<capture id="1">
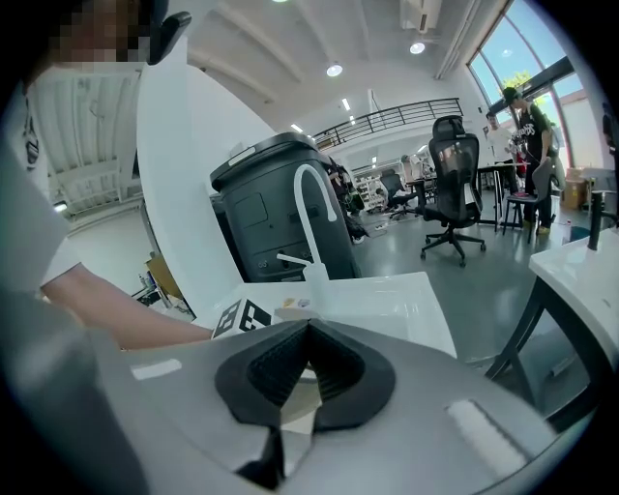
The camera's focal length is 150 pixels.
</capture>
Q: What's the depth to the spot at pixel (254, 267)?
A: 678 millimetres.
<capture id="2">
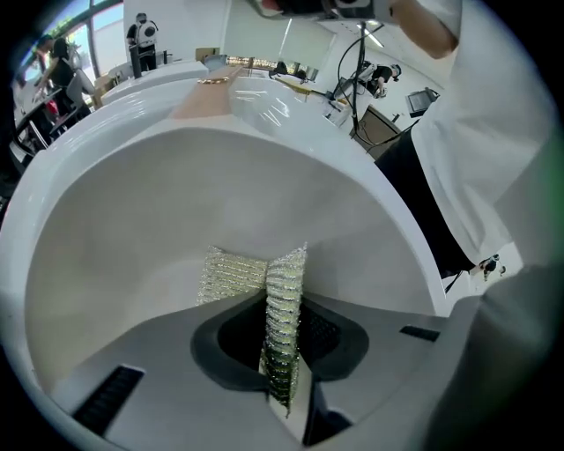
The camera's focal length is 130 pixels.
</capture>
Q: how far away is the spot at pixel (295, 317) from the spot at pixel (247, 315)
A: 33 millimetres.
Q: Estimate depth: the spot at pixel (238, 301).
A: 84 millimetres.
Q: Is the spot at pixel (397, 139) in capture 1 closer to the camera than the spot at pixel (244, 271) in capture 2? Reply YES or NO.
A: NO.
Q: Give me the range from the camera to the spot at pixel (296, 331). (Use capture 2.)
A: 80 millimetres.
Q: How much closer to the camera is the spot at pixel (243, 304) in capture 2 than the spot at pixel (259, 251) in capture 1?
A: 565 millimetres.
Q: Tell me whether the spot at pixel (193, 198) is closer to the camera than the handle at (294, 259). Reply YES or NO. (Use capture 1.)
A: NO.
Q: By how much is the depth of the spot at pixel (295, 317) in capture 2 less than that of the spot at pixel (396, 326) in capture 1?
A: 164 millimetres.
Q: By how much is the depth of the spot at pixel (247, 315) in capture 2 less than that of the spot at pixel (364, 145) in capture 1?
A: 4327 millimetres.
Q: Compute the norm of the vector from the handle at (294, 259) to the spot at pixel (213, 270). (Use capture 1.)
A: 434 millimetres.
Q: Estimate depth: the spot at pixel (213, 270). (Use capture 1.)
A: 551 millimetres.
